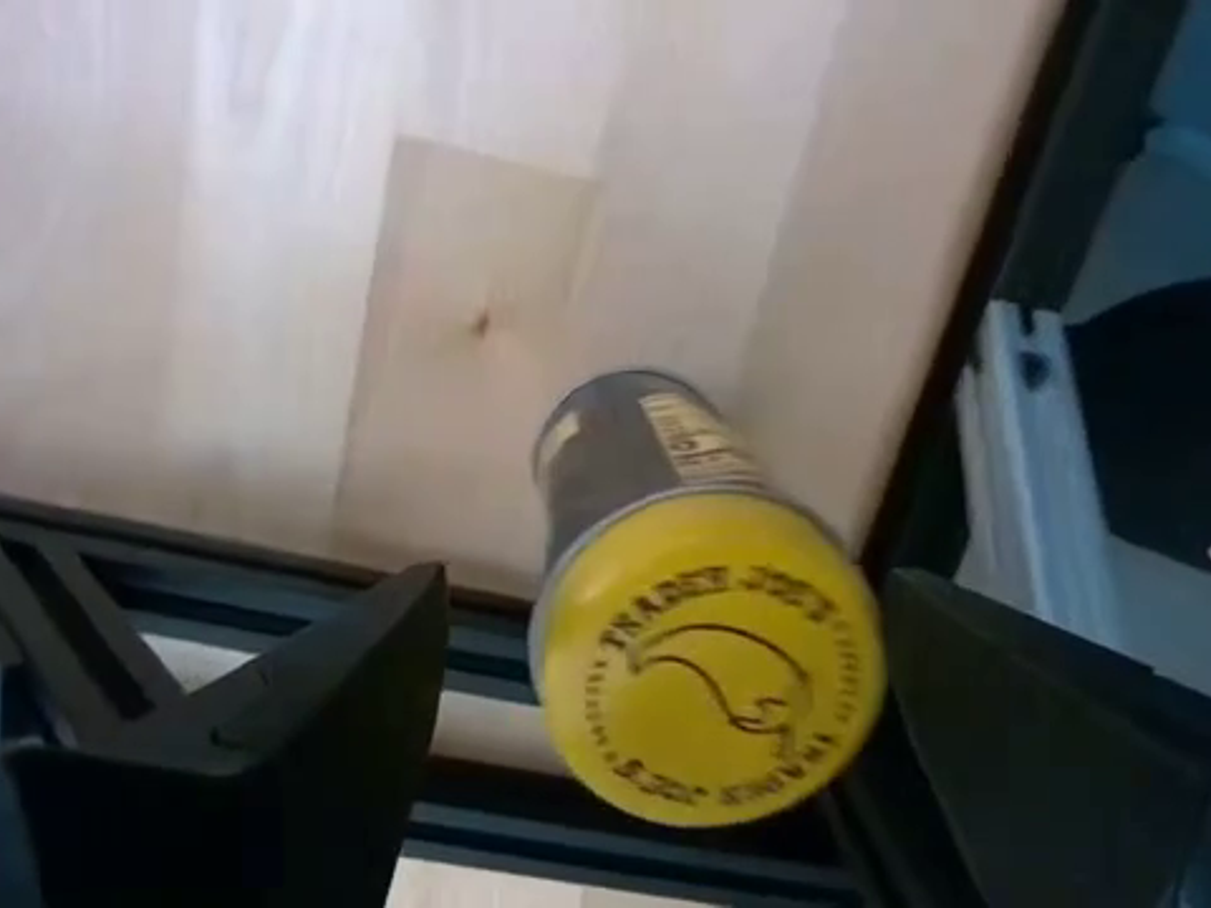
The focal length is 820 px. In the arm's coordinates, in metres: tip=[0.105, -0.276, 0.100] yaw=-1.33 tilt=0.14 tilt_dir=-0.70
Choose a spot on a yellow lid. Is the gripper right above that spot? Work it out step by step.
Yellow lid: at (712, 664)
Spot straight below the gripper: (648, 605)
Error right in the image ~ 0.008 m
Error up in the image ~ -0.007 m
Image right, in the arm's axes = (cos(yaw), sin(yaw)) = (cos(-1.33), sin(-1.33)) = (0.238, -0.971)
Image up, in the arm's axes = (-sin(yaw), cos(yaw)) = (0.971, 0.238)
Move = error right * image right + error up * image up = 0.008 * (0.238, -0.971) + (-0.007) * (0.971, 0.238) = (-0.005, -0.009) m
Goal = tip + move = (0.105, -0.276) + (-0.005, -0.009) = (0.100, -0.285) m
Distance to move = sqrt((-0.005)**2 + (-0.009)**2) = 0.010 m
Lined up (within 0.02 m)? 0.010 < 0.02, so yes
